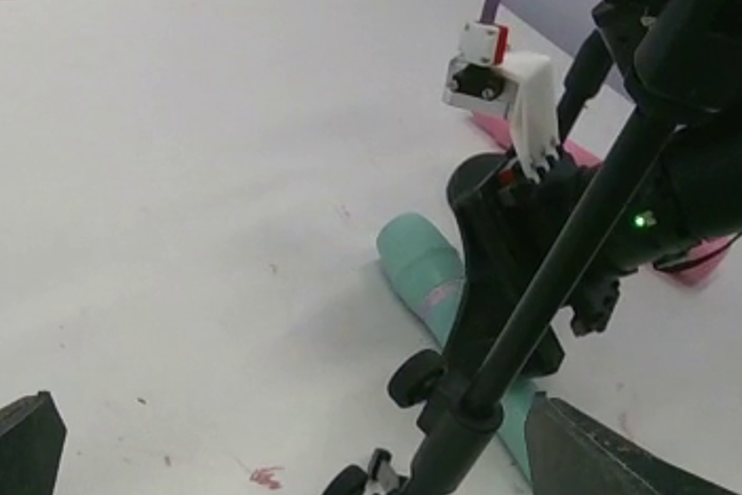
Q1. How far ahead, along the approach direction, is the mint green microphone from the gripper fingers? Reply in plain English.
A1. Measured along the approach axis, the fingertips are short of the mint green microphone by 26.3 centimetres.

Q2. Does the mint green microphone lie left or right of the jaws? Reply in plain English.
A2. Aligning the TCP with the mint green microphone requires a shift to the right.

